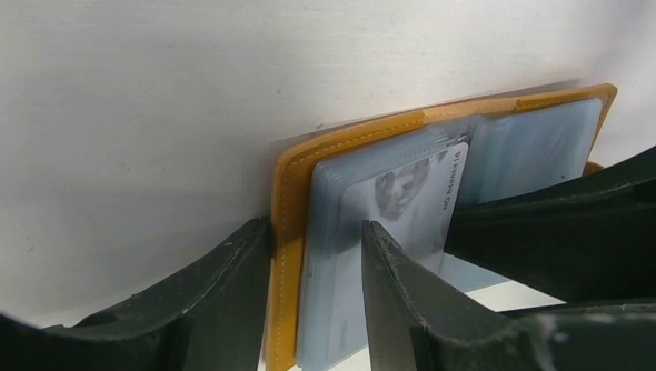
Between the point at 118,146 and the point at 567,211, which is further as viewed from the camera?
the point at 567,211

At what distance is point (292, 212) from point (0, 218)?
7.4 cm

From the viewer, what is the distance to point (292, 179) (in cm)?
14.1

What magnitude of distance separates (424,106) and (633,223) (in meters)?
0.09

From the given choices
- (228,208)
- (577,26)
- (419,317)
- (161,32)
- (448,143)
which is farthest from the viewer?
(577,26)

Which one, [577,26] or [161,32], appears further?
[577,26]

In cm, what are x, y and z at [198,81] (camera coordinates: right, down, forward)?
(-3.1, -2.5, 11.4)

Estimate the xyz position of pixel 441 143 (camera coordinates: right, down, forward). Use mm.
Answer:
(38, -14, 160)

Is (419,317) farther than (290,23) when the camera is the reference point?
No

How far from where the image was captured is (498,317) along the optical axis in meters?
0.07

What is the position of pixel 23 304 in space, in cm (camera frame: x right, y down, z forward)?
(-7.7, 3.0, 12.2)

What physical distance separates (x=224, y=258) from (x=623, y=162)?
14.8cm

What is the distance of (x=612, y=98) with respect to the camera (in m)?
0.23

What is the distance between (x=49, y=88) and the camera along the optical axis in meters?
0.10

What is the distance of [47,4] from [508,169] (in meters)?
0.16

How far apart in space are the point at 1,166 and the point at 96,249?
32 millimetres

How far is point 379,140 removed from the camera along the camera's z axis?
154 millimetres

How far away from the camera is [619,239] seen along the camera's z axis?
172 mm

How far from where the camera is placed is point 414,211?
16.6 cm

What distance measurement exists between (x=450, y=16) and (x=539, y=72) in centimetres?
6.2

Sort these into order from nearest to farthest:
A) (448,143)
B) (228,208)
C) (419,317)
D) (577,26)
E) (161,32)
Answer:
1. (419,317)
2. (161,32)
3. (228,208)
4. (448,143)
5. (577,26)

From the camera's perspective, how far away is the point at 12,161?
0.335 feet

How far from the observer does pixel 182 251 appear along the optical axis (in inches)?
5.51
